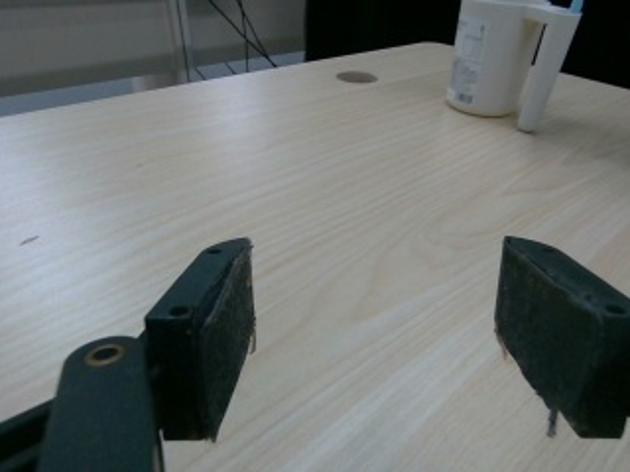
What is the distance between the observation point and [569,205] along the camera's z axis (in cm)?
27.7

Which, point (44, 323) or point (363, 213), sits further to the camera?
point (363, 213)

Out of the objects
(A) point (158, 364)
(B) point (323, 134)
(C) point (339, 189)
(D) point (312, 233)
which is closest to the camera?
(A) point (158, 364)

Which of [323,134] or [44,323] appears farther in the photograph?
[323,134]

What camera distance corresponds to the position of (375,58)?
1.897 ft

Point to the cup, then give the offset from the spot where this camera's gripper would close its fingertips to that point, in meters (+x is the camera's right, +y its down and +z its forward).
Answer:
(491, 54), offset (0.136, -0.166, 0.249)

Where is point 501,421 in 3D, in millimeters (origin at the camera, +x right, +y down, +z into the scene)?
(69, 69, 153)

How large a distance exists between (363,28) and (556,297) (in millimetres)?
1412

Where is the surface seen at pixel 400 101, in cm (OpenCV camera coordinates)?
(8.9, -13.9, 43.5)

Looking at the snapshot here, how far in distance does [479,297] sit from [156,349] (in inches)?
6.77

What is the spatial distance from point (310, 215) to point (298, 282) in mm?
59

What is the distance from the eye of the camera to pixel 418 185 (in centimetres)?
29.3

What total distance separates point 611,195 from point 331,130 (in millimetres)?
220

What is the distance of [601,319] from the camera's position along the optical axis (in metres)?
0.064

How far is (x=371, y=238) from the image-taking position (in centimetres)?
24.2

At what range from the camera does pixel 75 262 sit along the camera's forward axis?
220 millimetres

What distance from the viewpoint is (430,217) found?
261mm

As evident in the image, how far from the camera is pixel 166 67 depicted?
4.942 ft
